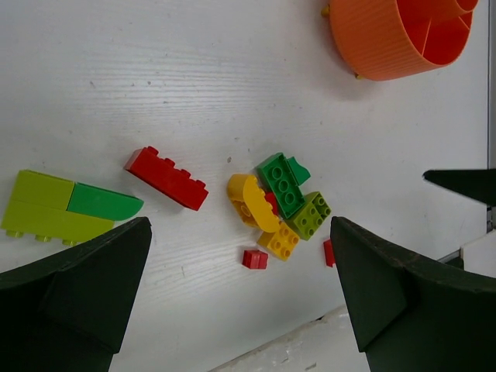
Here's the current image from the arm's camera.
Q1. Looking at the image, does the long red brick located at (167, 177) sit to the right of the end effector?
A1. nope

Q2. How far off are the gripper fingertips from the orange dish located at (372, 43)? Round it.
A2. 26 cm

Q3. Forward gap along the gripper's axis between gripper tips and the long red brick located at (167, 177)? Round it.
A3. 8 cm

